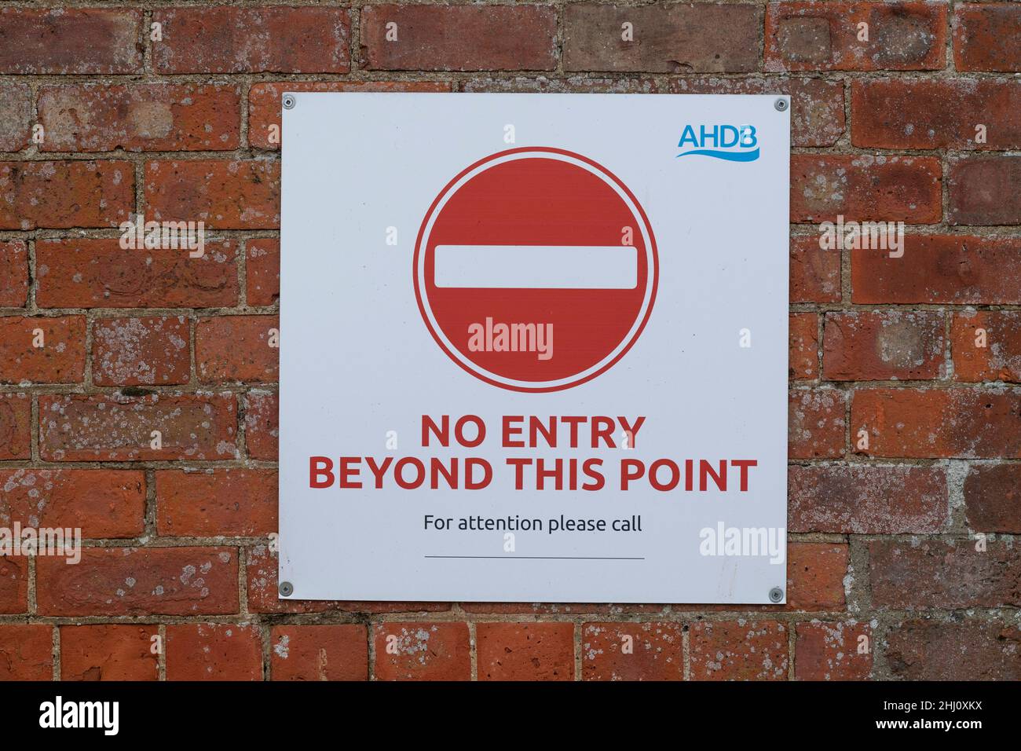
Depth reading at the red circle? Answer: 1034 millimetres.
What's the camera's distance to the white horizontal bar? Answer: 1033 millimetres.
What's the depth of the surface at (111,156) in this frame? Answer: 1050 millimetres.
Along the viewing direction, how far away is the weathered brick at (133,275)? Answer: 1047 millimetres.
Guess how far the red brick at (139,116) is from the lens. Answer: 1049 millimetres.
